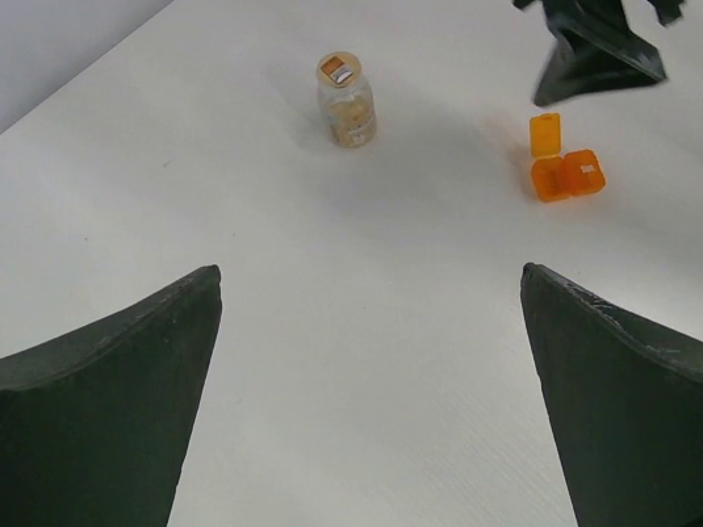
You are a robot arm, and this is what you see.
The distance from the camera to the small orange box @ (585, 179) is forty-seven centimetres.
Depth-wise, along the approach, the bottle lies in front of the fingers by twenty-nine centimetres.
